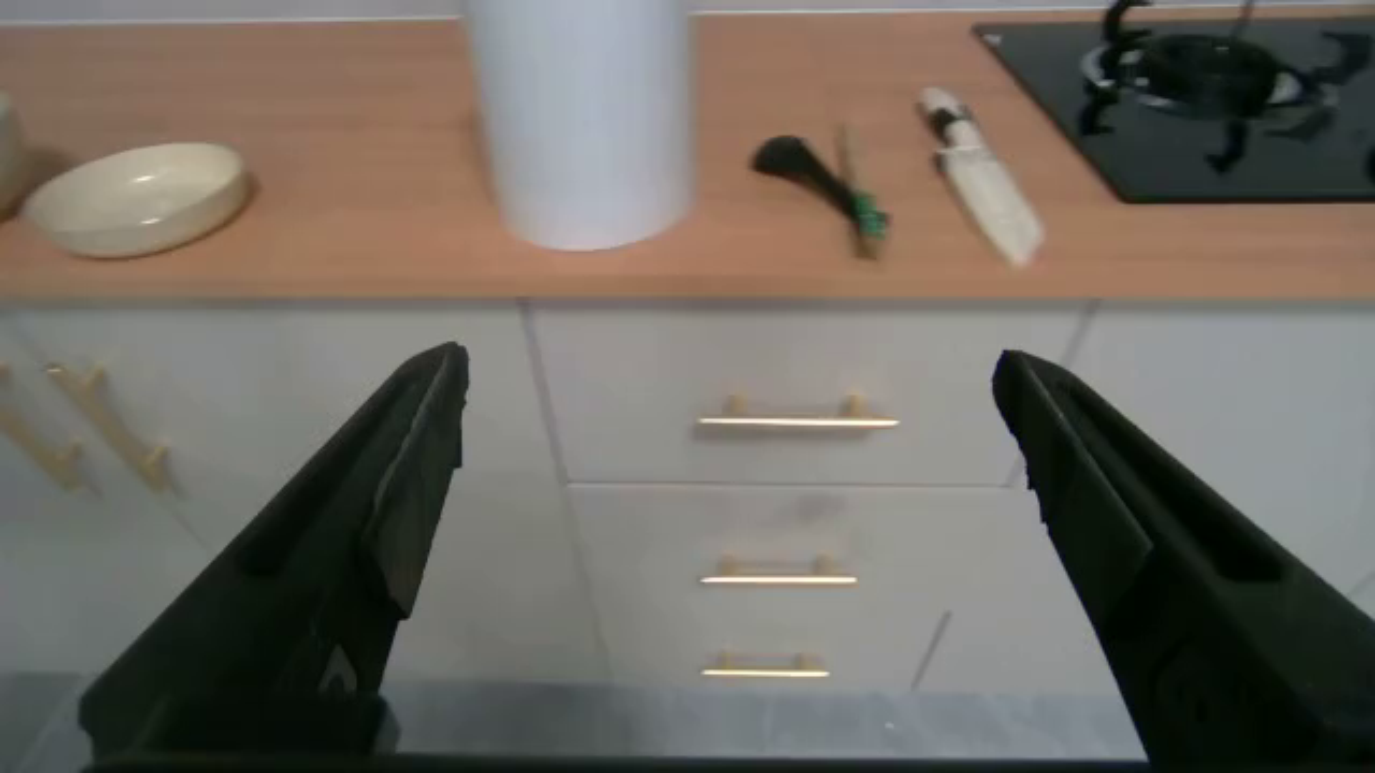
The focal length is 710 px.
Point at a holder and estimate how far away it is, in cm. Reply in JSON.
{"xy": [581, 108], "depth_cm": 36.0}
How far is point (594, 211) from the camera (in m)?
0.40
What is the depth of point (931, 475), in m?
0.54
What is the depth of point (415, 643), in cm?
78.5
